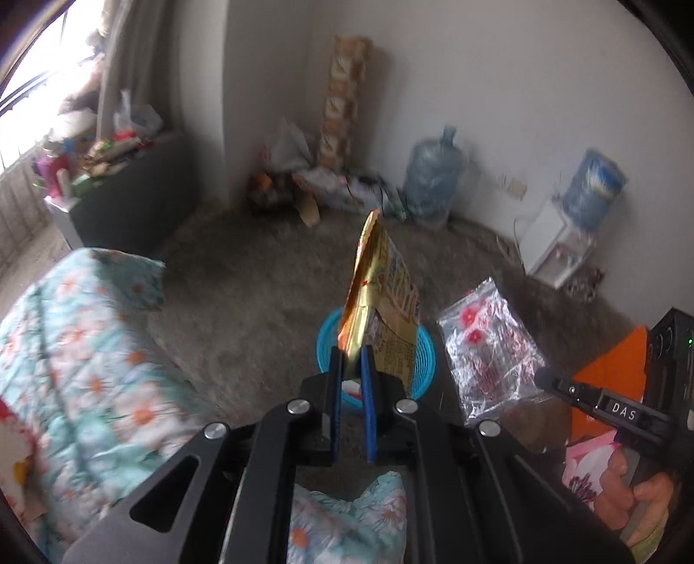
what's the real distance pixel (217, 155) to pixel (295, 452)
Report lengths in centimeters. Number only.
121.4
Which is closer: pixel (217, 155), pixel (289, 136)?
pixel (217, 155)
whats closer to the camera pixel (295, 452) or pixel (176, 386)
pixel (295, 452)
